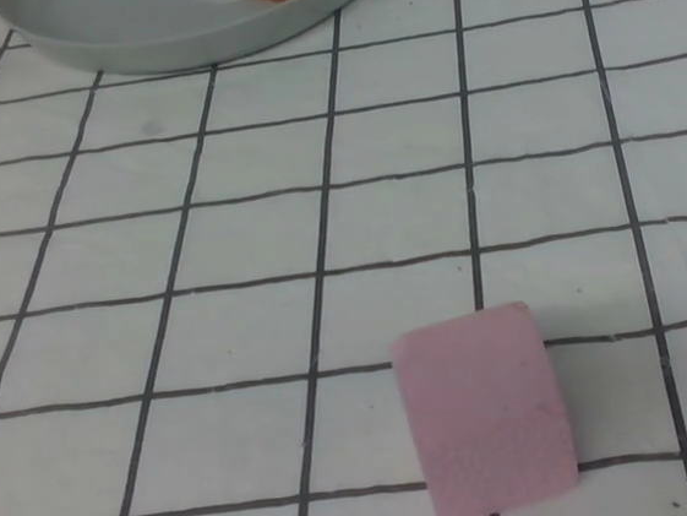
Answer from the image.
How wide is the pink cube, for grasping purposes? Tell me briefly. Approximately 3.5 cm.
